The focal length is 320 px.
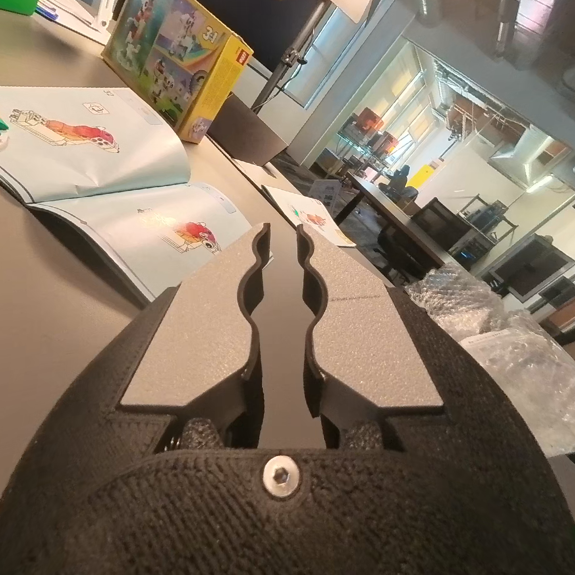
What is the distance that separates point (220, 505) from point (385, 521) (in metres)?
0.024

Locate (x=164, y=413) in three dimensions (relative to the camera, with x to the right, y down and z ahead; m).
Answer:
(-0.025, 0.024, 0.066)

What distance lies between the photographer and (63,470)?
5.8 centimetres

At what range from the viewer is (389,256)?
2886mm

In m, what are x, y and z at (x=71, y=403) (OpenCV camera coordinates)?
(-0.044, 0.023, 0.067)

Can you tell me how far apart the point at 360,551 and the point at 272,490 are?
0.047 feet

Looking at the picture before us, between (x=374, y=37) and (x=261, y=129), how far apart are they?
210.07 inches

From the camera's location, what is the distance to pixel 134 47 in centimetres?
40.0

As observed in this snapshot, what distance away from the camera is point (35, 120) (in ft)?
0.738

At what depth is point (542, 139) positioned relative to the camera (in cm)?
464.0

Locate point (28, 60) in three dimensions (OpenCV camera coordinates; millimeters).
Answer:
(-258, -226, 291)

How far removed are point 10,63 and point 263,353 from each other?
0.345 metres

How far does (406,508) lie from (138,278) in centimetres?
17.4

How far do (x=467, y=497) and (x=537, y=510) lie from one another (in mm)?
13

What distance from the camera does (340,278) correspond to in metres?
0.100

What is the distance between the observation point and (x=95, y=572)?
4.5 cm

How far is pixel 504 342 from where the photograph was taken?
12.90 inches

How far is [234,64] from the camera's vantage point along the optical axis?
37.1 centimetres
